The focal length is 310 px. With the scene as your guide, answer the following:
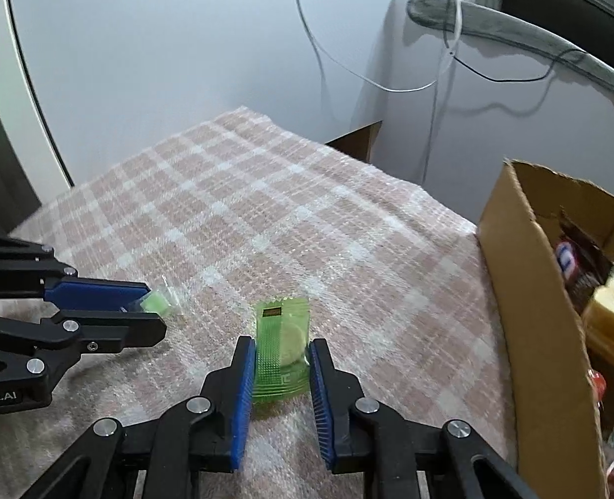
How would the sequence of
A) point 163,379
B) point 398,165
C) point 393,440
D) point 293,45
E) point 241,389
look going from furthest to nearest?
point 398,165 → point 293,45 → point 163,379 → point 241,389 → point 393,440

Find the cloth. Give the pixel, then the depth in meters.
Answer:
(276, 203), 0.221 meters

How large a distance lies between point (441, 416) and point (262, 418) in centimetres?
8.5

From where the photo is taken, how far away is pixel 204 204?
0.221 m

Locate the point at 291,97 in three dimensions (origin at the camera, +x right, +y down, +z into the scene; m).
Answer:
(-0.020, -0.241, 0.440)

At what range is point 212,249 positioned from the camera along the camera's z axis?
19.1cm

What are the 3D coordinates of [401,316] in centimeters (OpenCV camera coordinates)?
(5.2, 3.6, 15.8)

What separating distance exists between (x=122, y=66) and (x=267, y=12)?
0.672 feet

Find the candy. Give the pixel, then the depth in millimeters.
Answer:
(155, 300), 146 millimeters

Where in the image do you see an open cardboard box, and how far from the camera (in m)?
[524, 303], 0.128 m

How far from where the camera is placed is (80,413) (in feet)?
0.351

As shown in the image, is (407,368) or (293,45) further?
(293,45)

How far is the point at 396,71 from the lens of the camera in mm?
563

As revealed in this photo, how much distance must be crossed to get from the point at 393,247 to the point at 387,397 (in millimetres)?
98

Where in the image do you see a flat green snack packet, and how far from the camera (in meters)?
(280, 347), 0.117 meters

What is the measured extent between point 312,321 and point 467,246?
0.125m

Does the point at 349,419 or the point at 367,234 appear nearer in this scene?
the point at 349,419

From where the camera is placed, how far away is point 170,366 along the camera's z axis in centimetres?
13.4

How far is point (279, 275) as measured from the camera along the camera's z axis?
17.6cm

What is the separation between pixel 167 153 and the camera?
0.280 m

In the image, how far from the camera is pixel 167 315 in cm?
15.0
